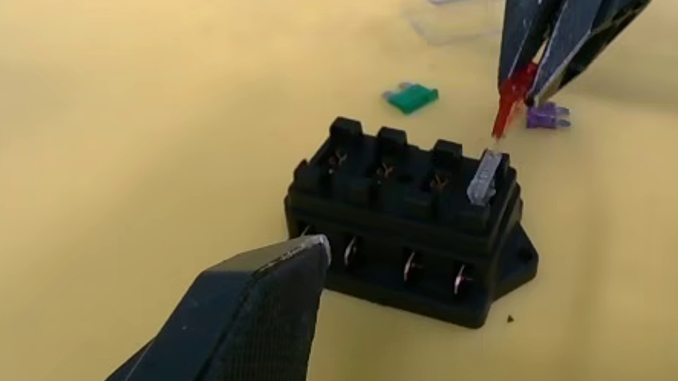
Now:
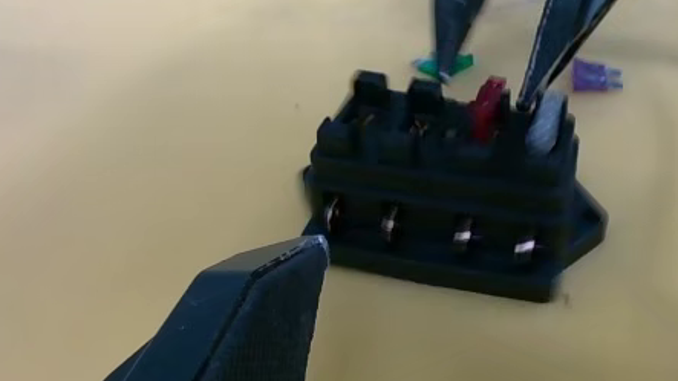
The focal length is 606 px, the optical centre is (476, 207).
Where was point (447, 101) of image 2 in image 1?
[410, 147]
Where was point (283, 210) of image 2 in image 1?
[264, 238]
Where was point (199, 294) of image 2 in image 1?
on the gripper
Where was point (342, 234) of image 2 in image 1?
hidden
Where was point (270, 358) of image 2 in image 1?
on the gripper
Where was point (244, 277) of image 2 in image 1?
on the gripper
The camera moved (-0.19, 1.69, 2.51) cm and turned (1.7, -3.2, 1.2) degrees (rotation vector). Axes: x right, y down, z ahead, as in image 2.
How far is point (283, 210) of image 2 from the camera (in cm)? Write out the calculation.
Match in image 1: (264, 238)
Lens distortion: small
Corrected for the turn = (264, 238) rotated by (-1.7, 3.2, -1.2) degrees = (302, 259)
Shift in y = 259 - 210 = 49 px
Pixels from centre = 259 - 207 = 52 px
Depth = (focal length × move down - pixels from centre × move ahead) / shift = (606 × 1.69 - 52 × 2.51) / 49 = (1024.14 - 130.52) / 49 = 893.62 / 49 = 18.2 cm
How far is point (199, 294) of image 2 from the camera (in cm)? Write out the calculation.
Match in image 1: it moves with the camera, so can't triangulate
Depth by eye ≈ 7.2 cm
